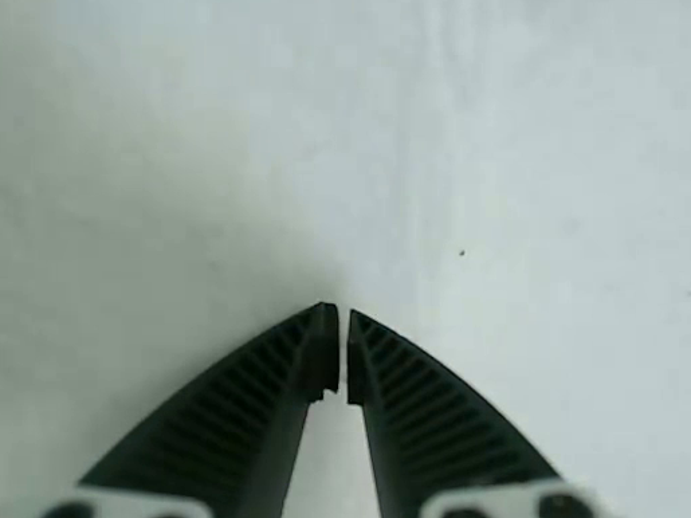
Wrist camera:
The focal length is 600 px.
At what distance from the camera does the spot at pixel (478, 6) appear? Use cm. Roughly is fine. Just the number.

12

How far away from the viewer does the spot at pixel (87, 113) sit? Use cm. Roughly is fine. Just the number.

12

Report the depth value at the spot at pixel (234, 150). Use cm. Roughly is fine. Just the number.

12

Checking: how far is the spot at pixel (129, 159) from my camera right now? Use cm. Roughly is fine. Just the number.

12

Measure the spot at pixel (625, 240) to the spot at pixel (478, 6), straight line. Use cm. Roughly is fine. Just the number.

6

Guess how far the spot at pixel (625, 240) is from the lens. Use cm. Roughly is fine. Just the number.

13

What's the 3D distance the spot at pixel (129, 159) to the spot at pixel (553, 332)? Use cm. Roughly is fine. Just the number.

10

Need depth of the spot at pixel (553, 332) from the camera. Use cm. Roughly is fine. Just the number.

14

